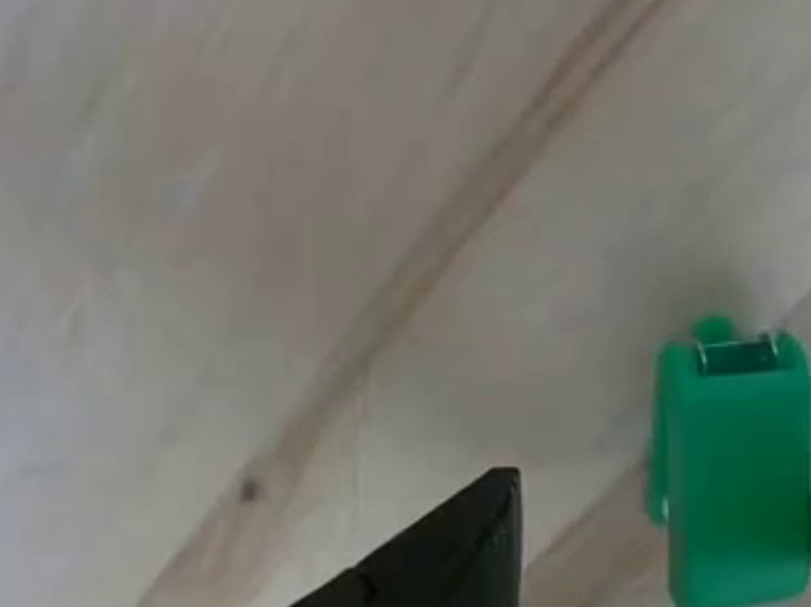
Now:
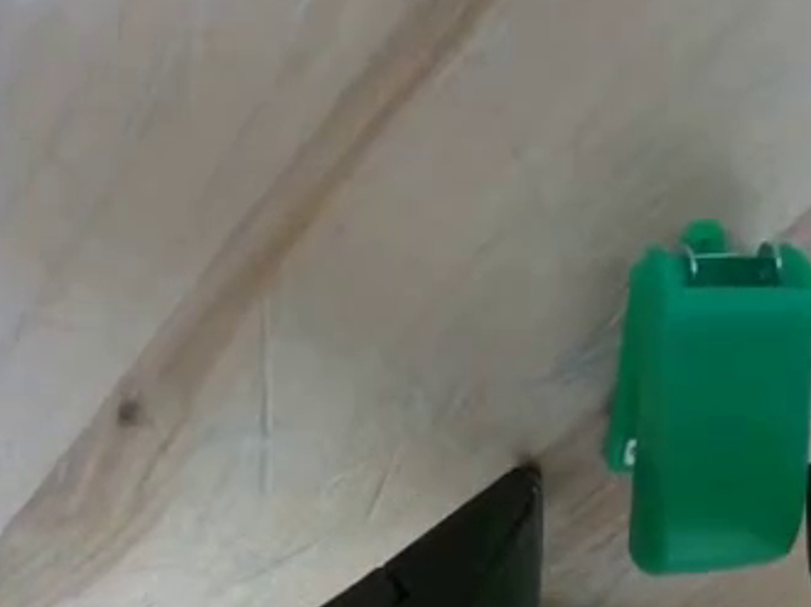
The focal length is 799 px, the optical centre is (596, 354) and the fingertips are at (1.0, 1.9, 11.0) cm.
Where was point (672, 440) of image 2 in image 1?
[695, 501]
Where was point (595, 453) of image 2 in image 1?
[636, 507]
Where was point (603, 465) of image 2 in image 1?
[643, 517]
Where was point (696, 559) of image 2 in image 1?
[730, 598]
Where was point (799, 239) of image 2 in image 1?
[795, 326]
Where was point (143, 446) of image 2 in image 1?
[261, 517]
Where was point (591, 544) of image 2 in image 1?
[635, 587]
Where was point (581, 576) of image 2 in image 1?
out of view
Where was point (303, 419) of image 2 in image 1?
[389, 489]
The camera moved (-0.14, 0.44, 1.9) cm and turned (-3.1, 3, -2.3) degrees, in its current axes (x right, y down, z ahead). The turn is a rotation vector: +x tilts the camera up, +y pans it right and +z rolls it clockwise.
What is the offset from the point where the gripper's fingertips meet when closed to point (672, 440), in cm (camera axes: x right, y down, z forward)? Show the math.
Same point in image 1: (695, 501)
Lens distortion: small
With the camera's turn undone = (695, 501) rotated by (3.1, -3, 2.3) degrees = (647, 459)
Parallax in x = 647 − 672 = -25 px
Pixels from centre = 647 − 596 = 51 px
Depth = (focal length × move right − pixels from centre × move ahead) / parallax = (799 × (-0.14) − 51 × 1.9) / (-25) = (-111.86 − 96.9) / (-25) = -208.76 / (-25) = 8.4 cm
Right of the camera = (x − centre x) × depth / focal length = (672 − 596) × 8.4 / 799 = 0.8 cm
Down from the camera = (y − centre y) × depth / focal length = (440 − 354) × 8.4 / 799 = 0.9 cm
From the fingertips = (right, down, depth) − fingertips = (0.8, 0.9, 8.4) − (1.0, 1.9, 11.0) = (-0.2, -1.0, -2.6) cm
Between the fingers? no
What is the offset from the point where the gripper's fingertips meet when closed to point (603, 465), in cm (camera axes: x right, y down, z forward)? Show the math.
Same point in image 1: (643, 517)
Lens distortion: small
With the camera's turn undone = (643, 517) rotated by (3.1, -3, 2.3) degrees = (595, 473)
Parallax in x = 595 − 603 = -8 px, too small to triangulate
Depth ≈ 11.3 cm
Right of the camera = (x − centre x) × depth / focal length = (603 − 596) × 11.3 / 799 = 0.1 cm
Down from the camera = (y − centre y) × depth / focal length = (465 − 354) × 11.3 / 799 = 1.6 cm
From the fingertips = (right, down, depth) − fingertips = (0.1, 1.6, 11.3) − (1.0, 1.9, 11.0) = (-0.9, -0.3, 0.3) cm
Between the fingers? yes
